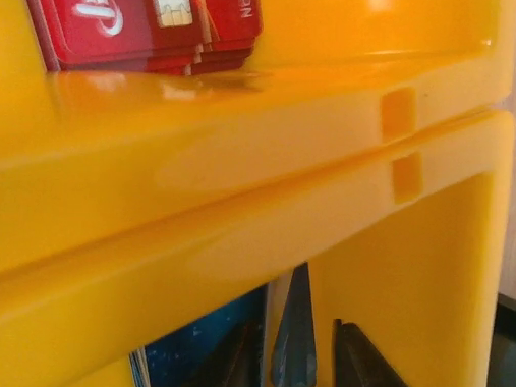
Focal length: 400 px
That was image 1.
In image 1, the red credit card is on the left.
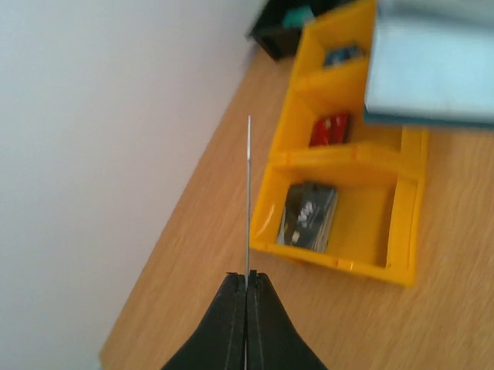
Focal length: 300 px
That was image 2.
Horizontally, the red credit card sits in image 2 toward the right.
